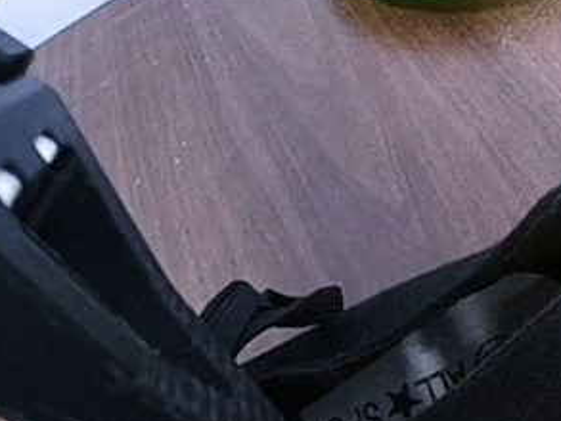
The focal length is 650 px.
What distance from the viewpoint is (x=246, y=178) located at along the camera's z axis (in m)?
0.260

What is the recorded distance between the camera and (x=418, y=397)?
5.80 inches

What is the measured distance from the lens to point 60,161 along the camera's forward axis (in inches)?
4.06

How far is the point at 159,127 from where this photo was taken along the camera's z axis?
301 millimetres

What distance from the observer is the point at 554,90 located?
228 millimetres

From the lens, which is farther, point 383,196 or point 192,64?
point 192,64

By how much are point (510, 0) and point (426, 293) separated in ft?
0.568

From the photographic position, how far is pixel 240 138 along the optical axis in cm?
27.5

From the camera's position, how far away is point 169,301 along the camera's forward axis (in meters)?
0.106

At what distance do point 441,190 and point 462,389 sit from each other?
116 millimetres

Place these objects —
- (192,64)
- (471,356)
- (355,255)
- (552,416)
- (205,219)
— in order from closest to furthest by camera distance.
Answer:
(552,416) < (471,356) < (355,255) < (205,219) < (192,64)

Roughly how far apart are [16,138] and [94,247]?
2.5 centimetres

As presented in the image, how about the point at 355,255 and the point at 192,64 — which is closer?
the point at 355,255

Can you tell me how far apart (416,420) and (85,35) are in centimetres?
34.2

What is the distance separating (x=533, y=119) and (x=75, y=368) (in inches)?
7.83

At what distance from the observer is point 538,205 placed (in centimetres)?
12.7

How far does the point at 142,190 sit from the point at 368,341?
16.1cm

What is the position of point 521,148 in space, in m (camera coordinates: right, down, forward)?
(0.085, -0.023, 0.219)

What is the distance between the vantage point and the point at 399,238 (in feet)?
0.712

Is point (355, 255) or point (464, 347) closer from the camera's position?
point (464, 347)

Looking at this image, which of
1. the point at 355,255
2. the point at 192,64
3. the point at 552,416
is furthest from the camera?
the point at 192,64

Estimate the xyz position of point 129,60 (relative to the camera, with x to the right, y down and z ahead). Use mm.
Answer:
(-82, -85, 348)

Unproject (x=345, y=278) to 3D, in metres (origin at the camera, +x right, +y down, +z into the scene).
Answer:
(0.022, 0.022, 0.216)
